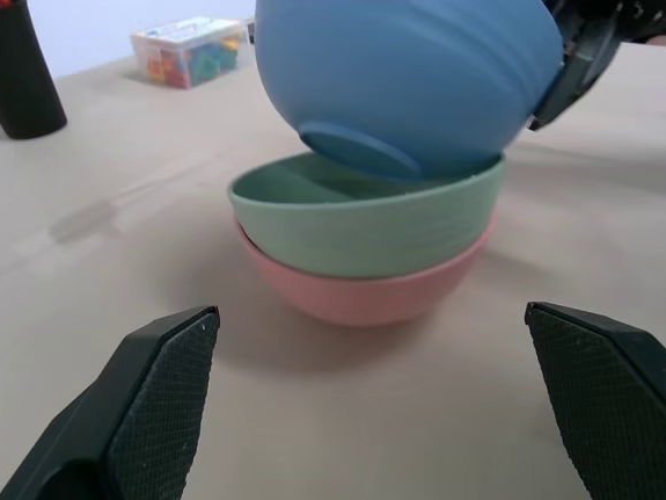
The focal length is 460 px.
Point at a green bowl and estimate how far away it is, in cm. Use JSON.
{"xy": [327, 219], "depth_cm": 17.6}
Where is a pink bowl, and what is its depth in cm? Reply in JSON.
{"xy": [366, 302], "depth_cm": 20.4}
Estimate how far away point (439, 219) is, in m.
0.181
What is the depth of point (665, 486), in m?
0.061
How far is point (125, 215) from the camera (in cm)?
36.9
